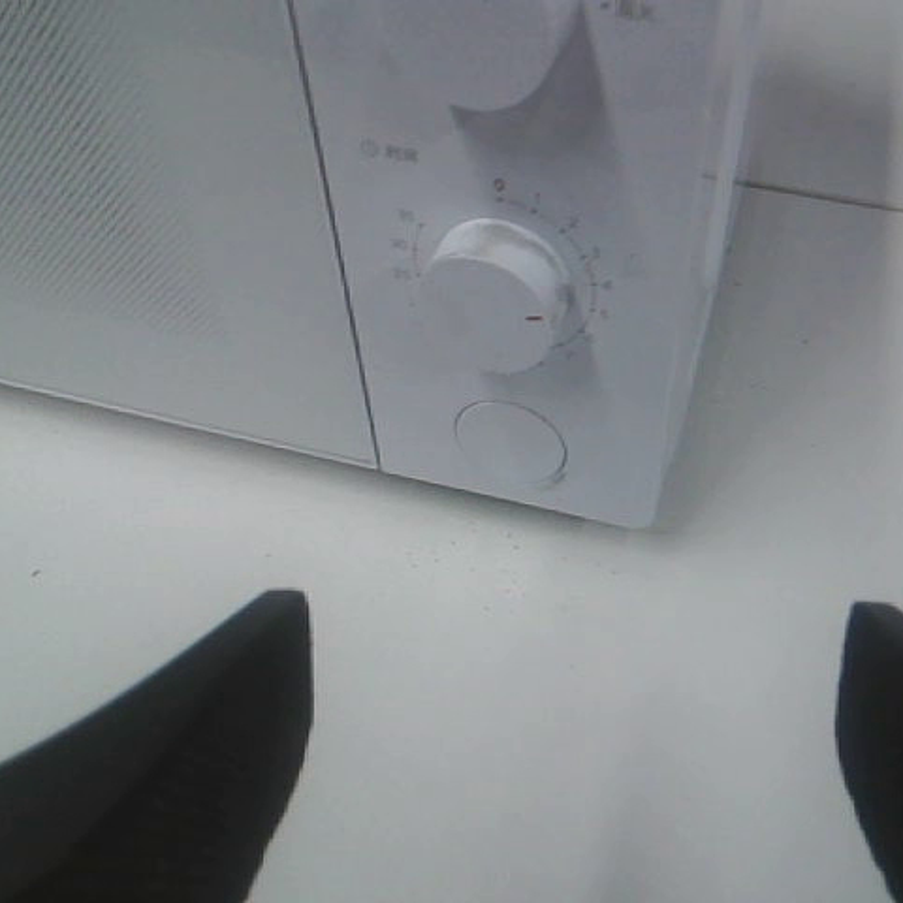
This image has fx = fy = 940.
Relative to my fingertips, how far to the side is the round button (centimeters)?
left 1.9 cm
